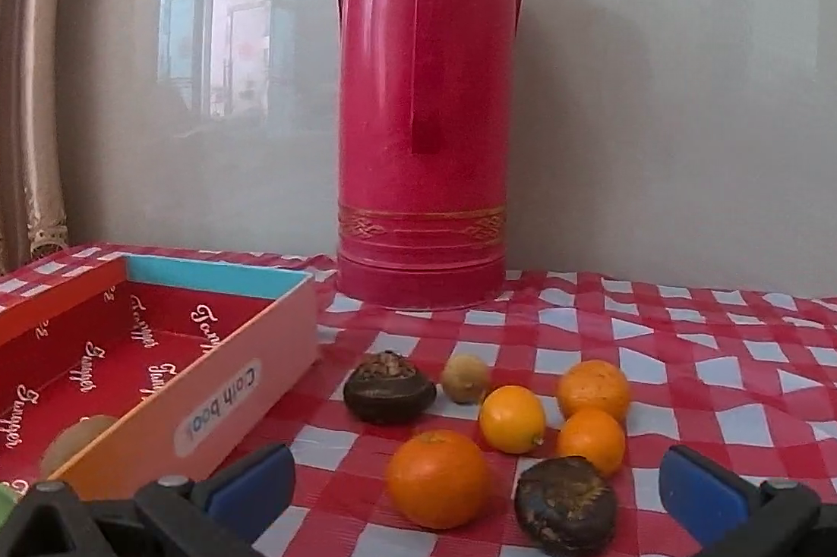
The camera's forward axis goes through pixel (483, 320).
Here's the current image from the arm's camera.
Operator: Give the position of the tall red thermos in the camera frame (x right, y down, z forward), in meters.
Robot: [-0.035, -0.144, 0.369]
